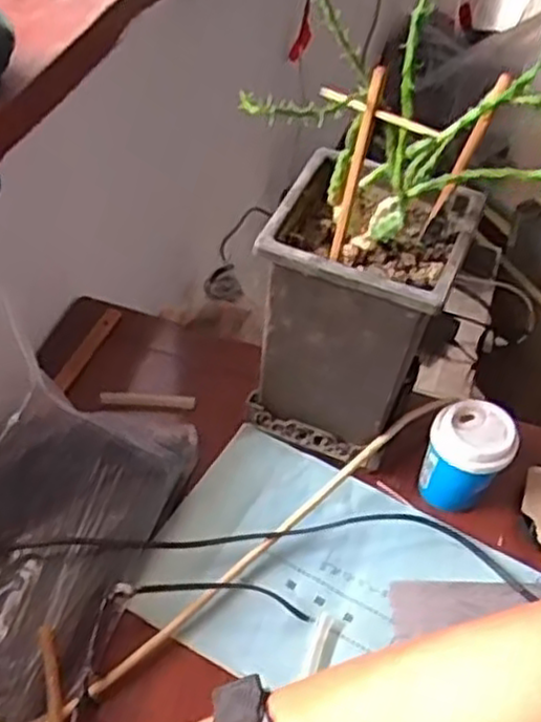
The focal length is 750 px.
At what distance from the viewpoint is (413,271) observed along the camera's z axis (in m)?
0.518

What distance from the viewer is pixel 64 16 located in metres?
0.626

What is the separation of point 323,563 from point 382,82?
30.2cm

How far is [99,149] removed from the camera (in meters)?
1.399

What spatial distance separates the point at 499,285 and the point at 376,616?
0.816m

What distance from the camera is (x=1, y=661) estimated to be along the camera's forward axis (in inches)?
17.06

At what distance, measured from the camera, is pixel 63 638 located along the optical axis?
1.507 feet

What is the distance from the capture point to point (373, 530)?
54.4 centimetres

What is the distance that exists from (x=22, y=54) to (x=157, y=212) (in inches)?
34.11

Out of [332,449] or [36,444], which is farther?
[332,449]

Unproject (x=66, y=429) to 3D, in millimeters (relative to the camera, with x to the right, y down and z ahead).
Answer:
(-136, 47, 494)

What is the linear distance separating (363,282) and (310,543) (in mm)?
187

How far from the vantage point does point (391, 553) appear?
0.541 m

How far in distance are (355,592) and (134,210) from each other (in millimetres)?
1088

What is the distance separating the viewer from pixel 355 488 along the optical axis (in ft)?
1.912

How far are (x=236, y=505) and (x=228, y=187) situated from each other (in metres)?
0.928

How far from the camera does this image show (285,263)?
19.33 inches

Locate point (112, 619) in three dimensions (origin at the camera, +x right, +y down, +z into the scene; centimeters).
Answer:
(-10.8, 17.7, 48.6)

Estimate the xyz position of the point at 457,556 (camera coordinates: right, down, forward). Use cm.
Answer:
(13.7, 14.5, 54.5)
